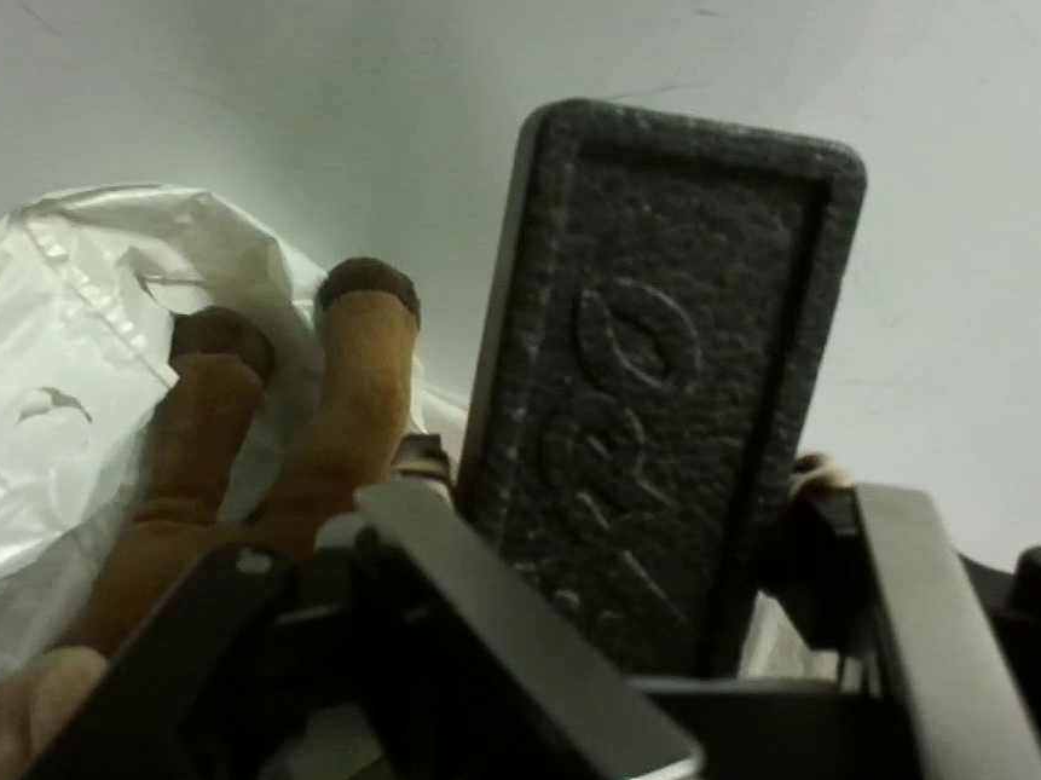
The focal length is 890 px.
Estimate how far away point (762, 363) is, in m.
0.134
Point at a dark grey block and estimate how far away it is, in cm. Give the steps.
Position in the image: (684, 215)
Endpoints: (482, 361), (802, 420)
Size in pixels = √((802 - 482)² + (420 - 361)²) = 325 px
Real size ≈ 5.0 cm
Depth = focal length · real size / size in pixels = 890 · 5.0 / 325 = 13.7 cm
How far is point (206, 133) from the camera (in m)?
0.290
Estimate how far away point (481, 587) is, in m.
0.102
